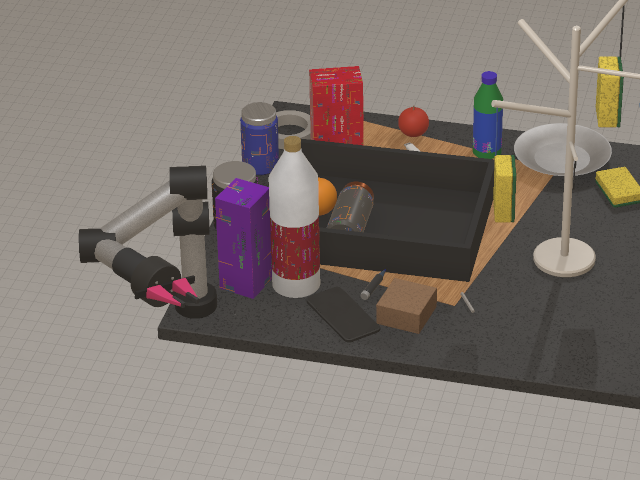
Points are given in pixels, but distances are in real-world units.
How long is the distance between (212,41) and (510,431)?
6.090 feet

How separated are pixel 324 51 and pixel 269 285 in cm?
228.8

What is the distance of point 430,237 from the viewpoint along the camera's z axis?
14.373ft

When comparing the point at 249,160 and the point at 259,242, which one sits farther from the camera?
the point at 249,160

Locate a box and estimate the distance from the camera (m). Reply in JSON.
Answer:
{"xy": [244, 238], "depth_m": 4.168}

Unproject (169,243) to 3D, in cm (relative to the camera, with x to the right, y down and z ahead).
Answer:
(-36.9, 0.9, 573.1)

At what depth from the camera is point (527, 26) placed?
416.2 cm

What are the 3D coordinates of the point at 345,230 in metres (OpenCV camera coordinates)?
(0.047, -0.017, 4.278)

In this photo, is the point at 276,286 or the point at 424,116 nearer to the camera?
the point at 276,286

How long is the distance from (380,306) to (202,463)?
104.3cm

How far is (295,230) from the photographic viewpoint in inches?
163.51

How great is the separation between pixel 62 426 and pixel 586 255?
1.415 metres

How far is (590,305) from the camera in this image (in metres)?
4.205

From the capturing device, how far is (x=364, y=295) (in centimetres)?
422.1

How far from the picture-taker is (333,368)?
209.27 inches

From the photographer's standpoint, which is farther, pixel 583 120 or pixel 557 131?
pixel 583 120

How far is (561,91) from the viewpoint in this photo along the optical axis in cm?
628.1

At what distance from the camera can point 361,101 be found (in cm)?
452.0
